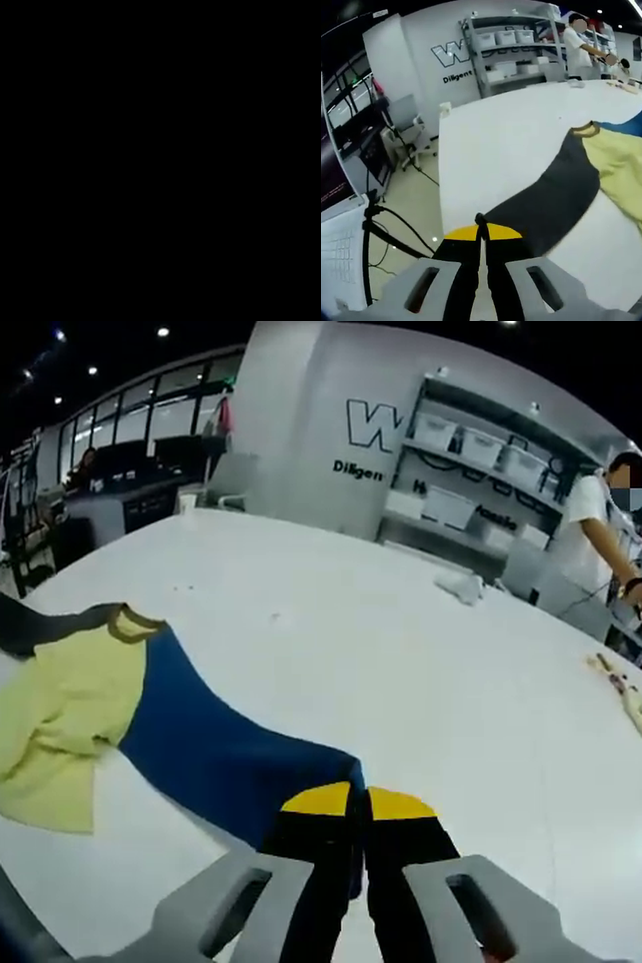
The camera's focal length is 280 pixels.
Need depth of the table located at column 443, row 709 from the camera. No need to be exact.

~376 mm.

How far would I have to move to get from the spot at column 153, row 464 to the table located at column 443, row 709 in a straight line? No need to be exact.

~3314 mm.

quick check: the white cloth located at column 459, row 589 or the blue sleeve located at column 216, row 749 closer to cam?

The blue sleeve.

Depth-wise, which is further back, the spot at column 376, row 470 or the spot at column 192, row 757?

The spot at column 376, row 470.

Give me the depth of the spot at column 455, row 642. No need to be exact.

~524 mm.

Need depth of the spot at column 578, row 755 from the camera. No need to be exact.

~315 mm.

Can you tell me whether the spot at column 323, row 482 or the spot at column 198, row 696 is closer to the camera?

The spot at column 198, row 696.

